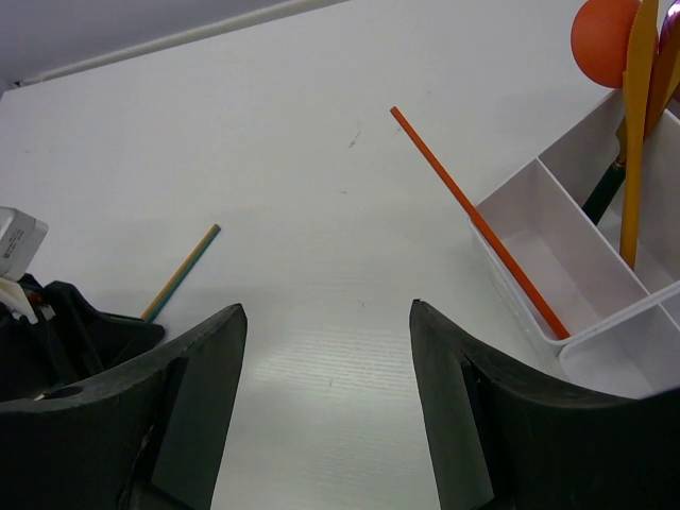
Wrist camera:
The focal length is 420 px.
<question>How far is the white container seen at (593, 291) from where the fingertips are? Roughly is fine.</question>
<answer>The Euclidean distance from the gripper fingertips to the white container seen at (593, 291) is 0.19 m.</answer>
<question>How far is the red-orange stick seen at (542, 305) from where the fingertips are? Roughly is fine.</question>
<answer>The Euclidean distance from the gripper fingertips to the red-orange stick seen at (542, 305) is 0.19 m.</answer>
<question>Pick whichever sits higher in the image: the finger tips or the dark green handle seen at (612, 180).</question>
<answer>In the image, the dark green handle seen at (612, 180) appears higher than the finger tips.</answer>
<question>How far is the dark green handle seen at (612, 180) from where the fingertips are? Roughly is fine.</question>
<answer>The Euclidean distance from the gripper fingertips to the dark green handle seen at (612, 180) is 0.18 m.</answer>
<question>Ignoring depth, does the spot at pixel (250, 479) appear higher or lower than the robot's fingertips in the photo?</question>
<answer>In the photo, the spot at pixel (250, 479) appears lower than the robot's fingertips.</answer>
